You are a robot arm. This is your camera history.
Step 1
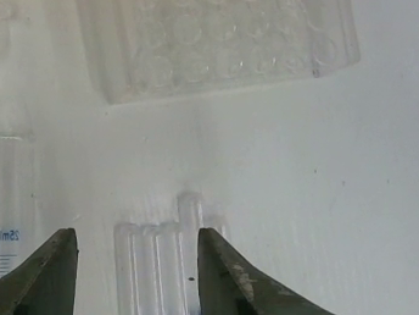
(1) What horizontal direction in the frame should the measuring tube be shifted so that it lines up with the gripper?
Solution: right
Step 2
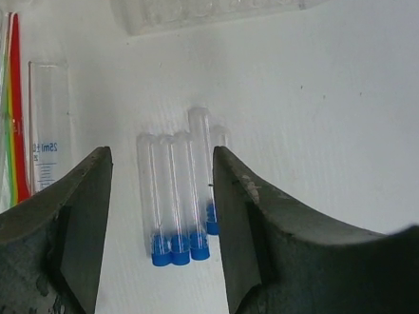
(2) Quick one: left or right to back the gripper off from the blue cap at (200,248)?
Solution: left
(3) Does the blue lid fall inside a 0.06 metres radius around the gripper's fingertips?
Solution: nope
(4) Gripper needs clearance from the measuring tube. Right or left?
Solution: right
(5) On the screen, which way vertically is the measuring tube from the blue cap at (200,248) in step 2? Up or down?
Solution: up
